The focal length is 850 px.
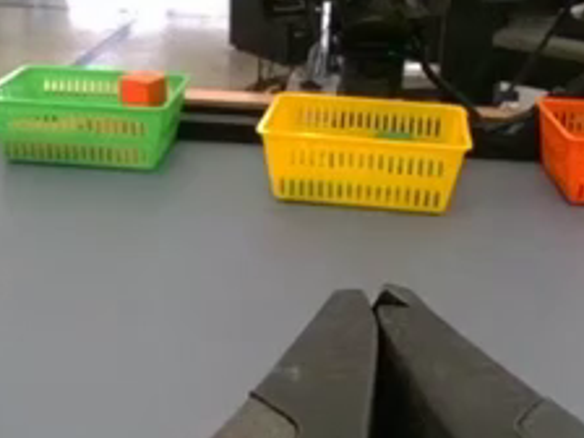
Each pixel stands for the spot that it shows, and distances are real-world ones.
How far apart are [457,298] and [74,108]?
0.335 metres

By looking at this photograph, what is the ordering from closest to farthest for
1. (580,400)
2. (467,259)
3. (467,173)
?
(580,400) → (467,259) → (467,173)

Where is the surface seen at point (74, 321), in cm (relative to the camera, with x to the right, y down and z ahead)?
(-11.8, 5.6, 46.0)

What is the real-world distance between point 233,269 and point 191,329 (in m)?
0.076

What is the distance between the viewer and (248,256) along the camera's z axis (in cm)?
54.3

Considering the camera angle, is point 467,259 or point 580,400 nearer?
point 580,400

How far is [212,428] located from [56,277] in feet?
0.577

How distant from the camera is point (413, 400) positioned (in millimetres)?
80

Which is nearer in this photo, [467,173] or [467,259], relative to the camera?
[467,259]

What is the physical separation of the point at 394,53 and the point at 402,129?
0.086 metres

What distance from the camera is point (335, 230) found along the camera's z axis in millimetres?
583

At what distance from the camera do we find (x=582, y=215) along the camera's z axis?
630mm

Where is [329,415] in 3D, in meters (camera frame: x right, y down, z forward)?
(0.003, 0.017, 0.072)

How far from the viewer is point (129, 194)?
631 mm

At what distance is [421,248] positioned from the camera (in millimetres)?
561

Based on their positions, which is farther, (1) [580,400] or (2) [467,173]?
(2) [467,173]

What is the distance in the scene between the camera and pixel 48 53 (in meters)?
3.772

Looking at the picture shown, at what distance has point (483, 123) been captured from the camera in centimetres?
76.0

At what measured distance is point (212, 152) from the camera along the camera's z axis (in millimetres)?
728

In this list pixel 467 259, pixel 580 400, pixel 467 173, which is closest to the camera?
pixel 580 400

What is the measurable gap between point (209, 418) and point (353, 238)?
21.9 centimetres

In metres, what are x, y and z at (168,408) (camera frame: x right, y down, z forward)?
(-0.057, 0.087, 0.393)

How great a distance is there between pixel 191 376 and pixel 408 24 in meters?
0.407
